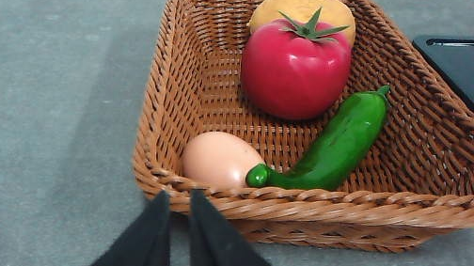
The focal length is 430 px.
Should you shift left or right to be lined up with the tray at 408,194?
Right
What's the horizontal offset of the tomato at 295,69 from the tool tip in this view? Report lengths in mm.
78 mm right
Along the gripper's pointing direction, would the green pepper lie beyond a 200 mm advance? (yes/no)
No
